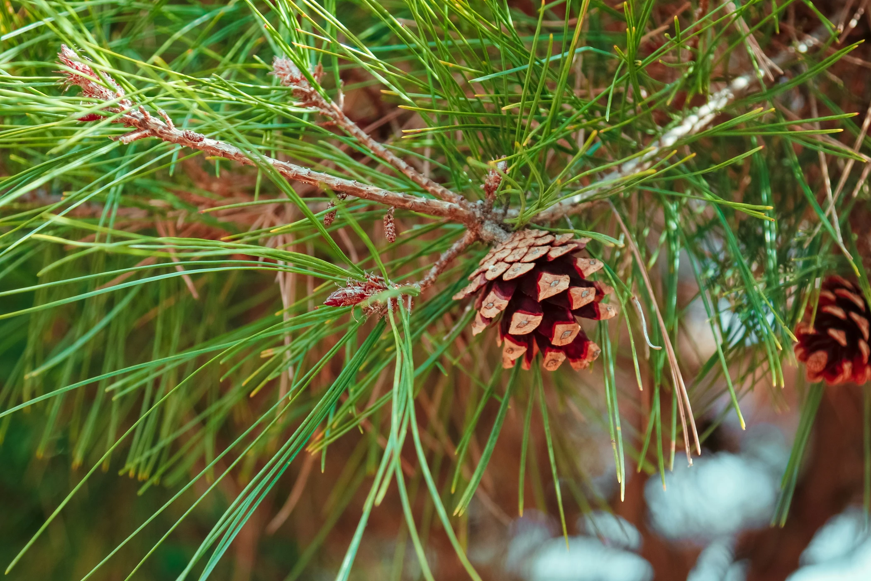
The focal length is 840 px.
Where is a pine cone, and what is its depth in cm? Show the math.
Position in the image: (540, 297)
Edges: (501, 243), (586, 366)
Size in pixels = √((586 - 501)² + (366 - 243)²) = 150 px
Physical size ≈ 5.7 cm
Depth = focal length · physical size / size in pixels = 840 · 5.7 / 150 = 31.9 cm
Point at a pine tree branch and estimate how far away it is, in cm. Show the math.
Position in the image: (250, 159)
Edges: (59, 57), (503, 237)
Size in pixels = √((503 - 59)² + (237 - 57)²) = 479 px
Physical size ≈ 17.2 cm
Depth = focal length · physical size / size in pixels = 840 · 17.2 / 479 = 30.2 cm
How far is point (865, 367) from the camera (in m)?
0.398
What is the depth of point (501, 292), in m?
0.315
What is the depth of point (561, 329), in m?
0.321
